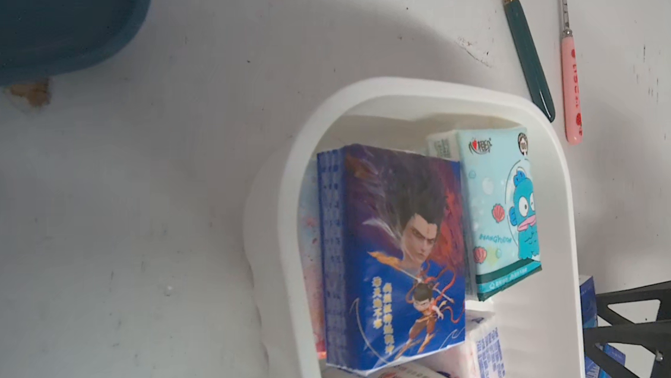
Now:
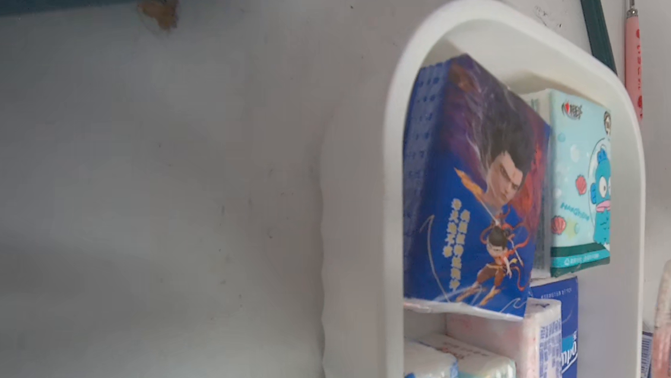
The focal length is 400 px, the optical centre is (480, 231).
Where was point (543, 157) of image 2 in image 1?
[456, 197]
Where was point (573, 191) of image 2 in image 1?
[490, 221]
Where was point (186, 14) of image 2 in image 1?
[59, 89]
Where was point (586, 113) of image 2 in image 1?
[496, 144]
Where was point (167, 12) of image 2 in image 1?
[38, 89]
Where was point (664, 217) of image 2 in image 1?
[614, 225]
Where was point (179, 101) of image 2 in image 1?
[56, 175]
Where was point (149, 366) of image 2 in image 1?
out of view
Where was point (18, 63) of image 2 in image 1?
out of view
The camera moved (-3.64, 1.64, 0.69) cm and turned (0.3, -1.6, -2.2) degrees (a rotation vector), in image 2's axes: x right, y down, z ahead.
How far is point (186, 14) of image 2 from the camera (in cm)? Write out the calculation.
Match in image 1: (59, 89)
Lens distortion: small, but non-square pixels can throw off triangulation
Estimated depth ≈ 12.3 cm
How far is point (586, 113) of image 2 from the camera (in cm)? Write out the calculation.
Match in image 1: (496, 144)
Lens distortion: small, but non-square pixels can throw off triangulation
Estimated depth ≈ 19.6 cm
